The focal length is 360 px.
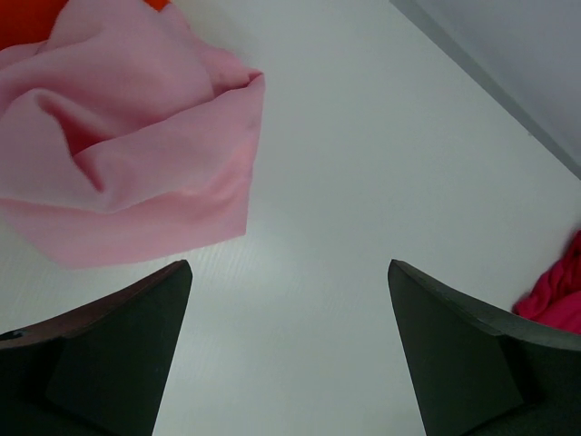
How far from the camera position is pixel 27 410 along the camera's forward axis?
61 millimetres

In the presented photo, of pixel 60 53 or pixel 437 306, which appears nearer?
pixel 437 306

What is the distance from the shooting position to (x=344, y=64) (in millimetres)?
360

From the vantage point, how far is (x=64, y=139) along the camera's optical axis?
0.582 ft

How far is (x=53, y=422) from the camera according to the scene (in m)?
0.068

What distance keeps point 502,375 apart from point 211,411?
0.345m

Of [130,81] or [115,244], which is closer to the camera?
[130,81]

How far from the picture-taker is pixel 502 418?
6.9cm

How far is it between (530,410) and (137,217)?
277mm

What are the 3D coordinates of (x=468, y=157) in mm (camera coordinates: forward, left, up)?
(471, -236, 88)

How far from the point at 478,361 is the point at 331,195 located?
0.305 meters

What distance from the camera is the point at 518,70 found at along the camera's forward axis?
0.453m

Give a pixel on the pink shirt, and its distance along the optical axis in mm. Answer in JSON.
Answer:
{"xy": [127, 154], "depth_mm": 195}

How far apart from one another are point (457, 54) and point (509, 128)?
14.4 centimetres

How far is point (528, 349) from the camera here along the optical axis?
2.41 inches

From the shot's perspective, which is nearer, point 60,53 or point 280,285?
point 60,53

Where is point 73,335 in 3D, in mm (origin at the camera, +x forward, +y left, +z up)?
(72, 45, -23)

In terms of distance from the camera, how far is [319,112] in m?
0.354
